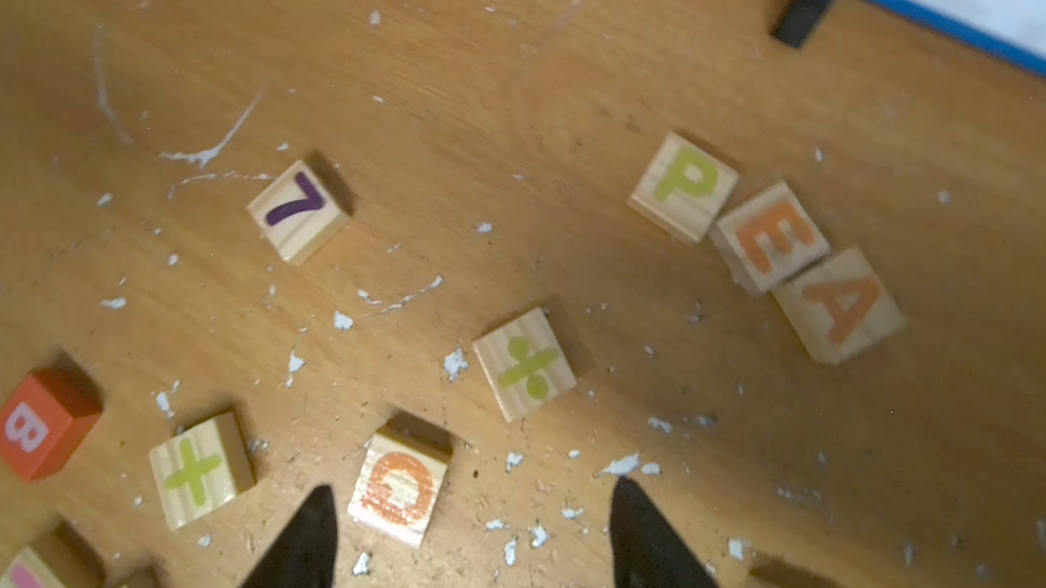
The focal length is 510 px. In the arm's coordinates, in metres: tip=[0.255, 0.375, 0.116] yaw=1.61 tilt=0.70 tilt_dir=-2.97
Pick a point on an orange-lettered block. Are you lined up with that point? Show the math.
Orange-lettered block: at (398, 498)
Spot straight below the gripper: (486, 429)
Gap right in the image ~ -0.032 m
Gap up in the image ~ -0.021 m
Image right, in the arm's axes = (cos(yaw), sin(yaw)) = (cos(1.61), sin(1.61)) = (-0.039, 0.999)
Image up, in the arm's axes = (-sin(yaw), cos(yaw)) = (-0.999, -0.039)
Move = gap right * image right + gap up * image up = -0.032 * (-0.039, 0.999) + (-0.021) * (-0.999, -0.039) = (0.022, -0.031) m
New position = tip + move = (0.255, 0.375) + (0.022, -0.031) = (0.277, 0.344) m
Distance to move = sqrt(0.022**2 + (-0.031)**2) = 0.038 m
Lined up (within 0.02 m)? 0.038 >= 0.02, so no
